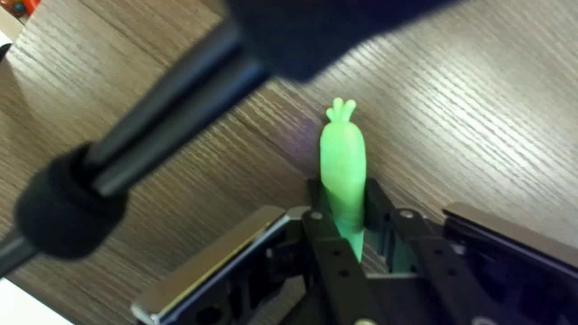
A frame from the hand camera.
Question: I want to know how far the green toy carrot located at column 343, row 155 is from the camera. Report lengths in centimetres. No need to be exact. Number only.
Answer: 16

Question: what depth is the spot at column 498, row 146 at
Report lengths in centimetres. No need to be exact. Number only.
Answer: 17

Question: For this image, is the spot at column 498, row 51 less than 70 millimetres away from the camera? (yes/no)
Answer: no

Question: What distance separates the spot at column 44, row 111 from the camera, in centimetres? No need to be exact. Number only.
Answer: 17

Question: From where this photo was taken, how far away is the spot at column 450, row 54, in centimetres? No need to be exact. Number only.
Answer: 16

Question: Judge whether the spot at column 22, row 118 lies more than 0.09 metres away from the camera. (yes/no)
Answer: yes

